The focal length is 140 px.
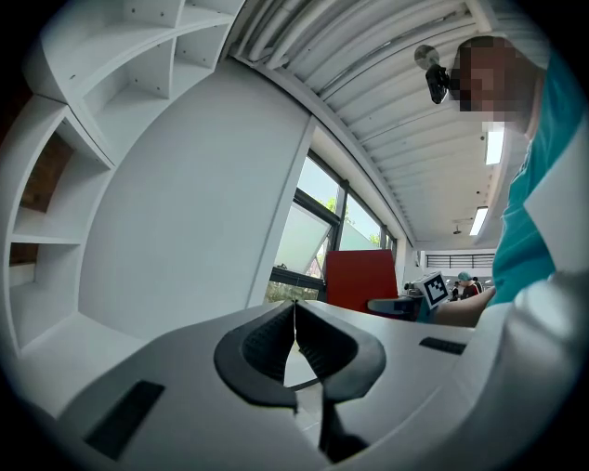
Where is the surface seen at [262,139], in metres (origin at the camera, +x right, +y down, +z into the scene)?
(-0.235, -0.706, 0.901)

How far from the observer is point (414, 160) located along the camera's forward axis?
4.898ft

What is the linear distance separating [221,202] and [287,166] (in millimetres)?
577

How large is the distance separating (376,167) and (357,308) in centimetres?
230.3

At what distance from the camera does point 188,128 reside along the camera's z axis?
599 millimetres

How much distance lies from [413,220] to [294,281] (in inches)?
137.18

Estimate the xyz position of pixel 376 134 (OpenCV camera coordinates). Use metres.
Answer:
(1.042, -1.283, 1.398)

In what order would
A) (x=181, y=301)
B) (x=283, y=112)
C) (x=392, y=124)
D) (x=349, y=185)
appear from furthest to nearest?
1. (x=349, y=185)
2. (x=392, y=124)
3. (x=283, y=112)
4. (x=181, y=301)

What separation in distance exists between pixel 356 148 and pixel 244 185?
150.8 cm

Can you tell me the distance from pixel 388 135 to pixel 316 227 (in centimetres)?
152.3

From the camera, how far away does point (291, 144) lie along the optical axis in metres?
1.057

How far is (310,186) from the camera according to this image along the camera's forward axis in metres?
1.658

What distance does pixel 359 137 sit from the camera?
60.81 inches

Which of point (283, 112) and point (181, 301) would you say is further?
point (283, 112)

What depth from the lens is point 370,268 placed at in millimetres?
306

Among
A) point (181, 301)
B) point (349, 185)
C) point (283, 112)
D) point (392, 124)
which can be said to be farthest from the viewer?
point (349, 185)

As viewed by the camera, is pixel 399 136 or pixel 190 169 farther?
pixel 399 136

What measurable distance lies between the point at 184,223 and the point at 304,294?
4.626 ft

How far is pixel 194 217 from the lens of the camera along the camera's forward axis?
654 millimetres

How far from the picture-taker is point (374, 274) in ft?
0.984

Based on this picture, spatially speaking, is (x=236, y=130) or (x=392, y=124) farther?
(x=392, y=124)

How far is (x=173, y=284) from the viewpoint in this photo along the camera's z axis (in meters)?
0.570

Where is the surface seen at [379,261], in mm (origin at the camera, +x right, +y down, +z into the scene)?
(207, 64, 310)
